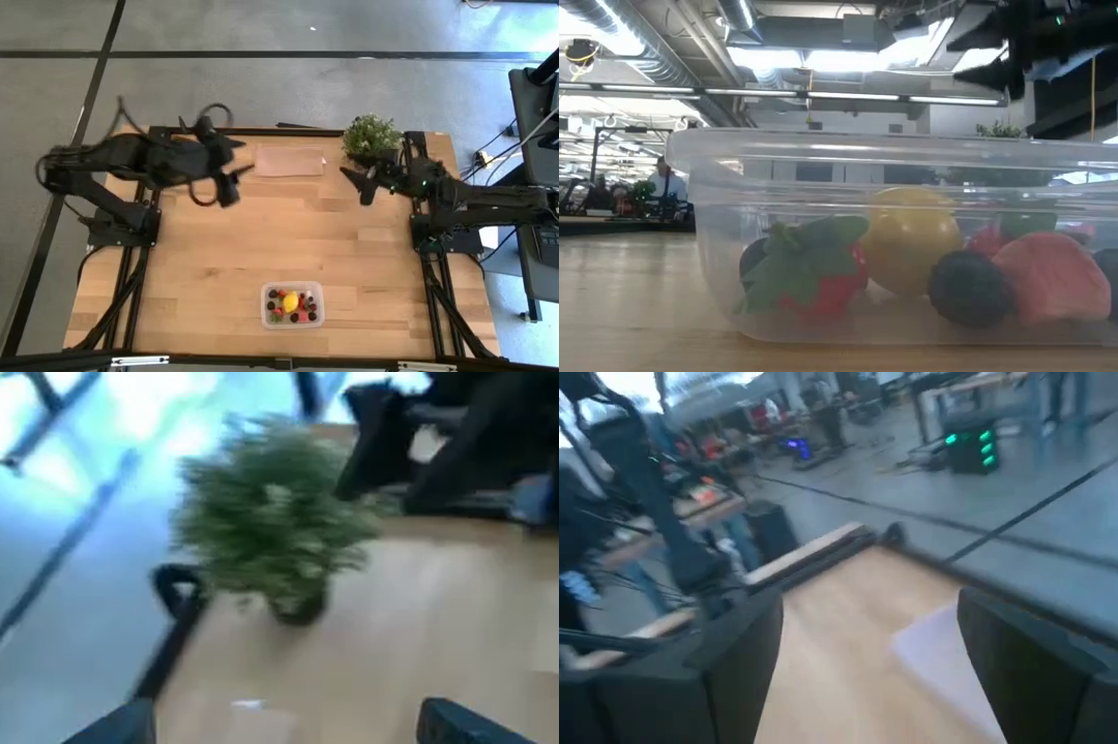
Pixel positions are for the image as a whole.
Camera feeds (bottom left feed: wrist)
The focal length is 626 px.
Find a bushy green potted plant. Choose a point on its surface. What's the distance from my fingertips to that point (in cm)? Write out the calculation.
Where the fingertips would meet: at (293, 731), depth ≈ 11.0 cm
Bushy green potted plant: at (270, 513), depth ≈ 51.2 cm
Ahead = object depth - fingertip depth = 51.2 - 11.0 = 40.2 cm
Right of the fingertips ≈ 1.9 cm
Down from the fingertips ≈ -10.8 cm
Distance = √(ahead² + right² + down²) = √(40.2² + 1.9² + (-10.8)²) = 41.7 cm
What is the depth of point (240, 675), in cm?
64.0
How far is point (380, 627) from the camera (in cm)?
63.1
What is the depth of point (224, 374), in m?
2.76
